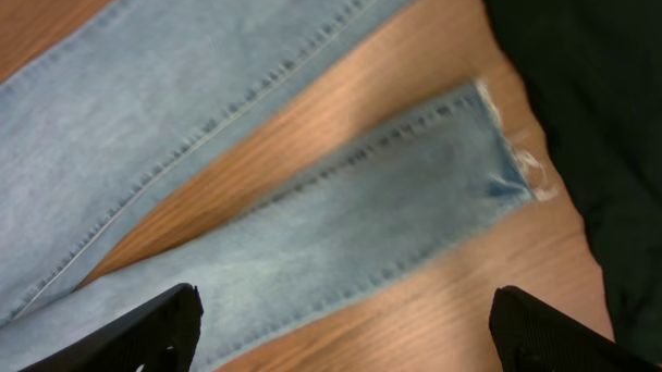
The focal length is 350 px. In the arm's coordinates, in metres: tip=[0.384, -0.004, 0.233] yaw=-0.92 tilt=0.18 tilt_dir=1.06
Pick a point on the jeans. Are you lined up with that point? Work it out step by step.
Jeans: at (421, 183)
Going straight down, the gripper lands at: (365, 145)
Gap right in the picture ≈ 0.053 m
Gap up in the picture ≈ -0.036 m
Picture right, in the arm's axes = (cos(yaw), sin(yaw)) = (cos(-0.92), sin(-0.92)) = (0.606, -0.796)
Picture up, in the arm's axes = (-sin(yaw), cos(yaw)) = (0.796, 0.606)
Move = gap right × picture right + gap up × picture up = 0.053 × (0.606, -0.796) + (-0.036) × (0.796, 0.606) = (0.003, -0.064) m
New position = tip + move = (0.384, -0.004) + (0.003, -0.064) = (0.387, -0.068) m
Length of the move = √(0.003² + (-0.064)²) = 0.064 m
Lined up (within 0.02 m)? 0.064 ≥ 0.02, so no
